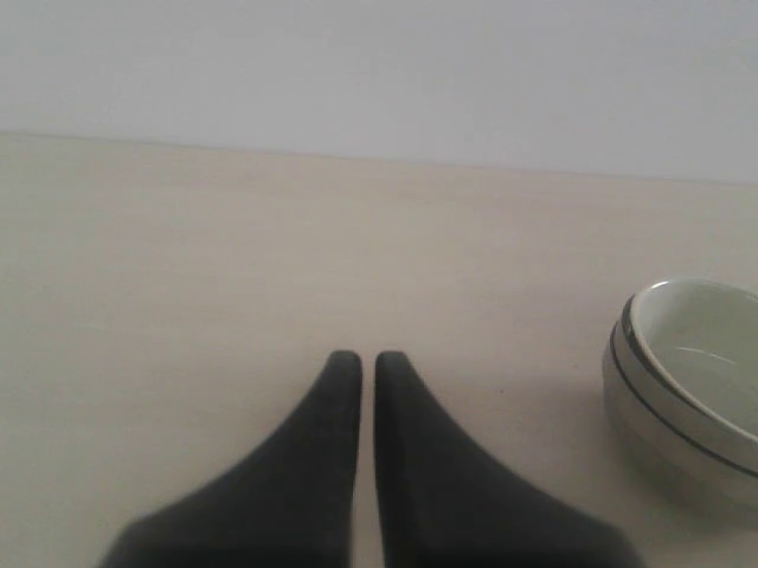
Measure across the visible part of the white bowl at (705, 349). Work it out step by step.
Real size ≈ 12.2 cm
Opposite edges: (679, 279), (679, 497)
Size in pixels = 497 − 279 = 218 px
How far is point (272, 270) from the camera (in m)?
0.478
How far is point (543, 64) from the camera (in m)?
0.638
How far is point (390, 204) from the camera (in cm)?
59.9
